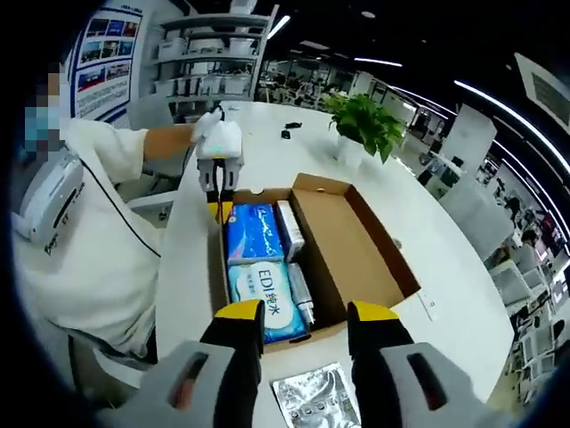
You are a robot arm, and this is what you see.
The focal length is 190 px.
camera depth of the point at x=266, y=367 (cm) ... 21.8
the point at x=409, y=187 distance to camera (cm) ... 87.2
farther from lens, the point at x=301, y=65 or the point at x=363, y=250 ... point at x=301, y=65
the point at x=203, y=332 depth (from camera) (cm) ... 23.1
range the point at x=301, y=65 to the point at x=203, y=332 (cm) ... 596.3
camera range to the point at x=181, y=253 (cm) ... 31.7
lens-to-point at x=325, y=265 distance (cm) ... 28.4
